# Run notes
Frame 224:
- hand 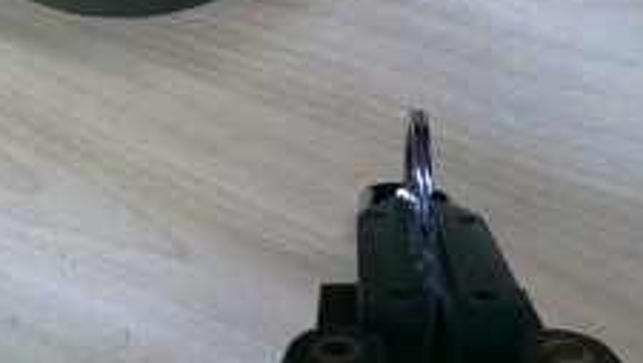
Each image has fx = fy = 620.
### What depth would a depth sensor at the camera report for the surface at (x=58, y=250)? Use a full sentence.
As far as I can tell, the surface at (x=58, y=250) is 19cm from the camera.

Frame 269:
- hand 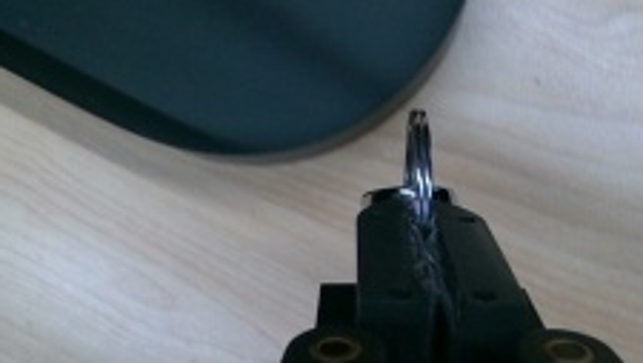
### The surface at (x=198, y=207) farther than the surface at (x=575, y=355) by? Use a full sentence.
Subtracting the depth of the surface at (x=575, y=355) from that of the surface at (x=198, y=207) gives 15cm.

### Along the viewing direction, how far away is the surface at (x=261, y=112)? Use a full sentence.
The camera is separated from the surface at (x=261, y=112) by 22cm.

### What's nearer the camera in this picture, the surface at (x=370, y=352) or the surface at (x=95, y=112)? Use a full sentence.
For the surface at (x=370, y=352) versus the surface at (x=95, y=112), closer to the camera is the surface at (x=370, y=352).

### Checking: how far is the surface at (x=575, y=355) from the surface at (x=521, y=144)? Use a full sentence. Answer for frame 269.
Measured point to point, the surface at (x=575, y=355) and the surface at (x=521, y=144) are 15cm apart.

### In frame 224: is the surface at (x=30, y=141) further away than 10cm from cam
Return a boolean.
True

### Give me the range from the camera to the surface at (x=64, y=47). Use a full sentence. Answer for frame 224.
The estimated depth of the surface at (x=64, y=47) from the camera is 19cm.

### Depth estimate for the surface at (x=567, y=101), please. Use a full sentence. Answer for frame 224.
The estimated depth of the surface at (x=567, y=101) from the camera is 18cm.

